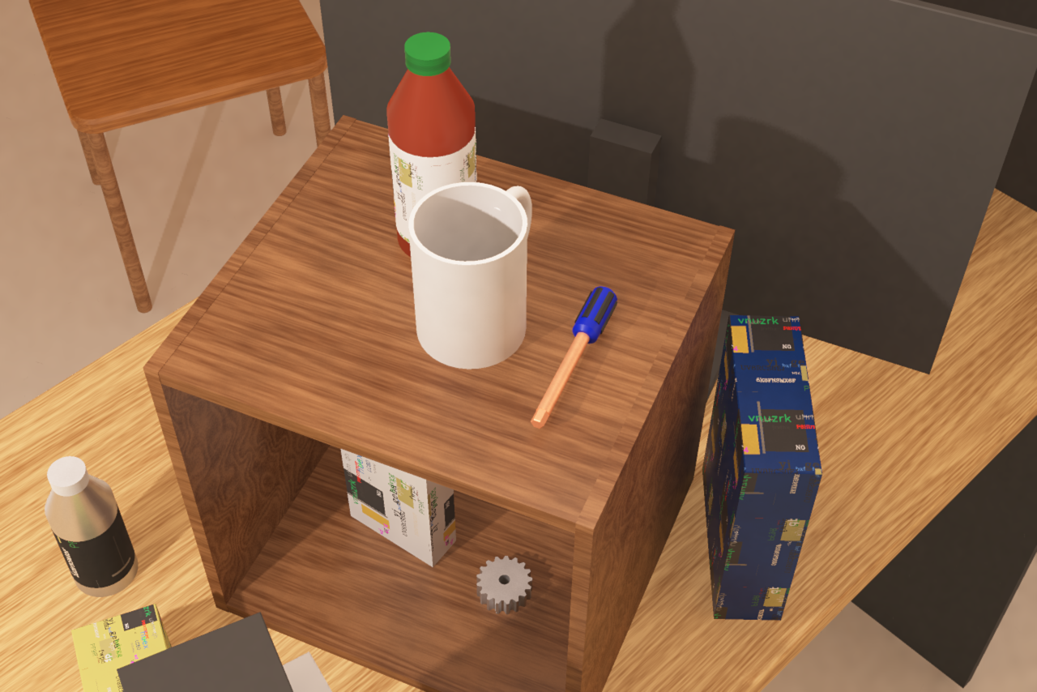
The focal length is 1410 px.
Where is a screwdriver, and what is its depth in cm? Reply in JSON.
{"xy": [583, 335], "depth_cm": 97.1}
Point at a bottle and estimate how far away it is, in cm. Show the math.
Location: (89, 529)
Edge pixels: (55, 538), (120, 513)
Size in the image = √((120 − 55)² + (538 − 513)²) = 70 px
Actual size ≈ 5.4 cm
Distance from the camera = focal length × actual size ÷ size in the image = 1410 × 5.4 ÷ 70 = 108.8 cm
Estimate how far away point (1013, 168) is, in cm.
152.8
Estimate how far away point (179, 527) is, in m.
1.264
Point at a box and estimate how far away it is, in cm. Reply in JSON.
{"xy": [759, 467], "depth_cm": 104.7}
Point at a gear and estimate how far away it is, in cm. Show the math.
Location: (504, 585)
Edge pixels: (476, 585), (531, 585)
Size in the image = 531 − 476 = 55 px
Actual size ≈ 4.7 cm
Distance from the camera = focal length × actual size ÷ size in the image = 1410 × 4.7 ÷ 55 = 120.5 cm
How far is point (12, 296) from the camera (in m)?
2.647
